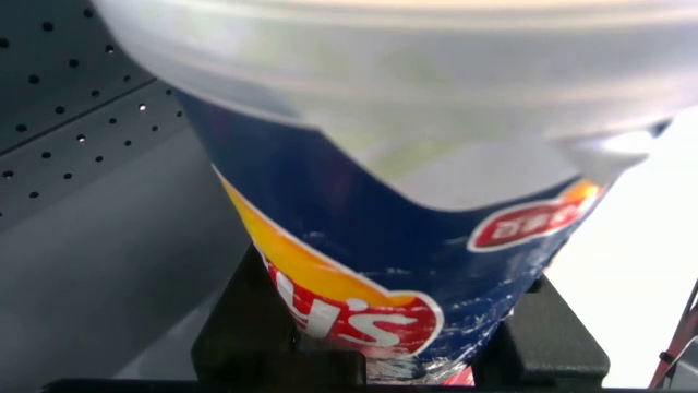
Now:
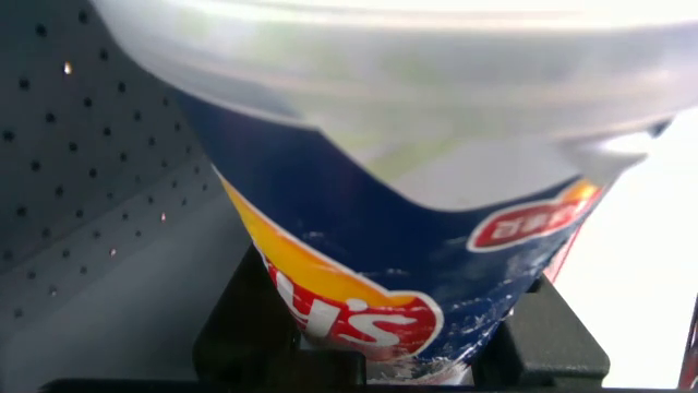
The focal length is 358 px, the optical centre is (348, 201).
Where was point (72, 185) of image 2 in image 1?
[50, 74]
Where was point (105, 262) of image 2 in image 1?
[91, 170]
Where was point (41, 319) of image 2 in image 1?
[23, 223]
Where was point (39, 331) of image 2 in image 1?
[21, 235]
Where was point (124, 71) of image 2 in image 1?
out of view
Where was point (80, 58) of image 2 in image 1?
out of view
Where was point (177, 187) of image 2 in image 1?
[171, 95]
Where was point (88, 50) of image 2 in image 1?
out of view
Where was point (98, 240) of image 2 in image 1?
[83, 144]
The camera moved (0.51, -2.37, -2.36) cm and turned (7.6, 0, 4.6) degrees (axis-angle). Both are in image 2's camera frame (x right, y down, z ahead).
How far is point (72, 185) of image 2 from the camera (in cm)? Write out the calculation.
Same point in image 1: (50, 74)
Lens distortion: small
Without the rotation = (50, 74) rotated by (-7.6, 0, -4.6) degrees = (53, 148)
Parallax in y = 148 - 185 = -37 px
Pixels from centre = 148 - 201 = -53 px
Depth = (focal length * move down - pixels from centre * move ahead) / parallax = (358 * (-2.37) - (-53) * (-2.36)) / (-37) = (-848.46 - 125.08) / (-37) = -973.54 / (-37) = 26.3 cm
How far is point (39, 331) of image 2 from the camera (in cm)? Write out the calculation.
Same point in image 1: (21, 235)
Lens distortion: small
Without the rotation = (21, 235) rotated by (-7.6, 0, -4.6) degrees = (18, 311)
Parallax in x = 18 - 39 = -21 px
Pixels from centre = 18 - 348 = -330 px
Depth = (focal length * move right - pixels from centre * move ahead) / parallax = (358 * 0.51 - (-330) * (-2.36)) / (-21) = (182.58 - 778.8) / (-21) = -596.22 / (-21) = 28.4 cm
